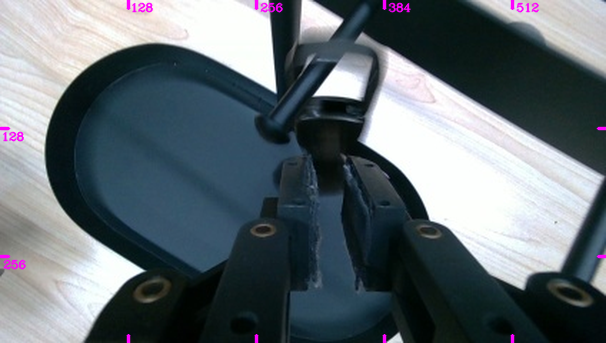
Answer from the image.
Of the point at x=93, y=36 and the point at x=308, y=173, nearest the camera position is the point at x=308, y=173.
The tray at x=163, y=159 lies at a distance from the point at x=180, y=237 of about 6.4 cm.
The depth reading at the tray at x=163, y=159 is 24.8 cm.
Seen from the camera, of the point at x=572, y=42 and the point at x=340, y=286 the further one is the point at x=572, y=42.
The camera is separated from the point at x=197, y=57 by 25.1 cm.
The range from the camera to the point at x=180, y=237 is 24.1 cm.
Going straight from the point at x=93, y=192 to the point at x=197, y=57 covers 13.4 cm.
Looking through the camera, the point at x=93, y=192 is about 24.2 cm away.
